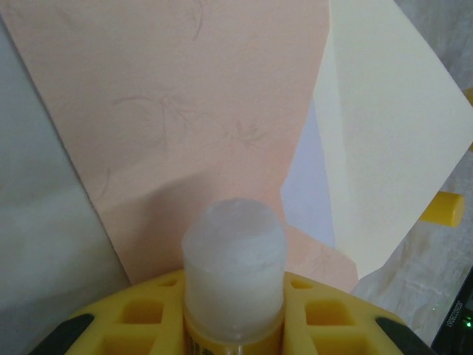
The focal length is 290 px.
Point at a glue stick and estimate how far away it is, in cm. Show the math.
Location: (235, 244)
Edges: (185, 276), (283, 276)
Size in the image = 283 - 185 = 98 px
True size ≈ 2.0 cm
Depth = focal length × true size / size in the image = 290 × 2.0 / 98 = 5.9 cm
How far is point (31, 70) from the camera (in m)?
0.062
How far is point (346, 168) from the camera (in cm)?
14.7
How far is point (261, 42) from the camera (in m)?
0.100
